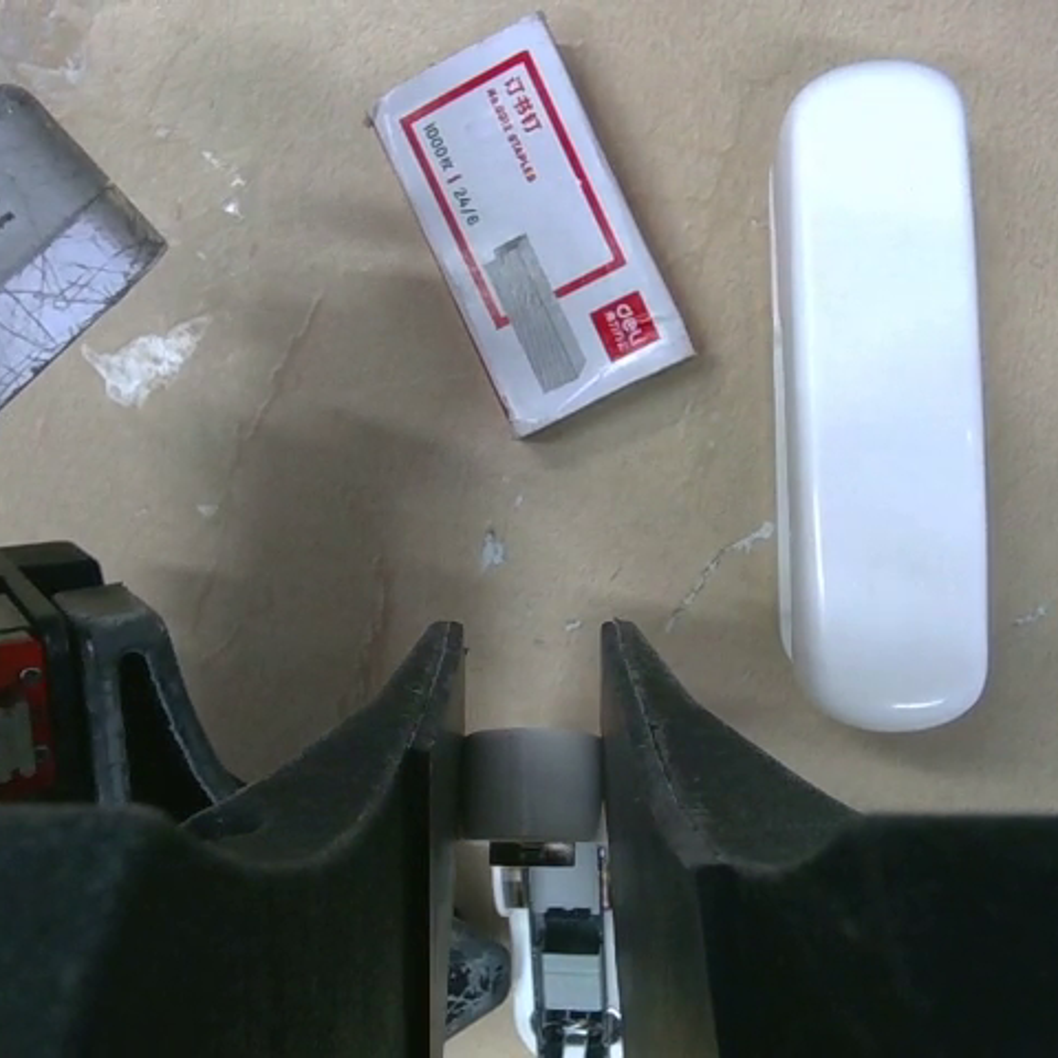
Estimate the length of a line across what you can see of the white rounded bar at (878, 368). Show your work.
Real span ≈ 10.2 cm
Edge pixels: (872, 63), (887, 730)
Span in the image = √((887 - 872)² + (730 - 63)²) = 667 px
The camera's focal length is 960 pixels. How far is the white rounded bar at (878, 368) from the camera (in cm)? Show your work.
Depth = focal length · real span / span in the image = 960 · 10.2 / 667 = 14.7 cm
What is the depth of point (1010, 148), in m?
0.18
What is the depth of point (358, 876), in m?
0.06
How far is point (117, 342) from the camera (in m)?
0.21
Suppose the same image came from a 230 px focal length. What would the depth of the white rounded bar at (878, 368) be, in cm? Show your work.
Depth = focal length · real span / span in the image = 230 · 10.2 / 667 = 3.5 cm
